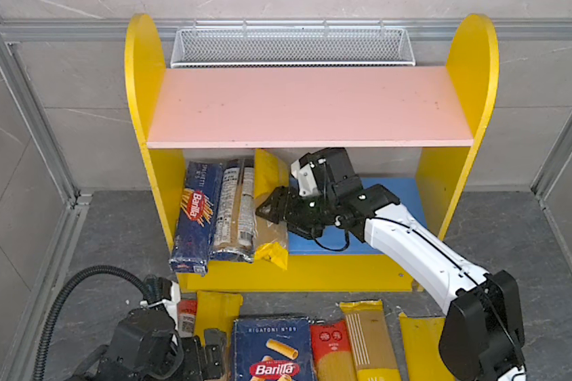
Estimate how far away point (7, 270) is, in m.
1.01
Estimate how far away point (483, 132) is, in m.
0.72
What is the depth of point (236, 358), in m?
0.88
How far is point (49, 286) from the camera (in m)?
1.08
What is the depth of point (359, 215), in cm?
71.5
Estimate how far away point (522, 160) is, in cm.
120.7
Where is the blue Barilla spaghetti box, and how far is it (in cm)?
(194, 233), 91.4 cm
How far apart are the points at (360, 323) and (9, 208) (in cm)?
74.7
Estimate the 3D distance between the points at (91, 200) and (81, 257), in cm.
18.0
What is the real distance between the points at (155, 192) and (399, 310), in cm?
53.9
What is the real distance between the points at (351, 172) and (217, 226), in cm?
29.5
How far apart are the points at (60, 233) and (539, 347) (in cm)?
109.8
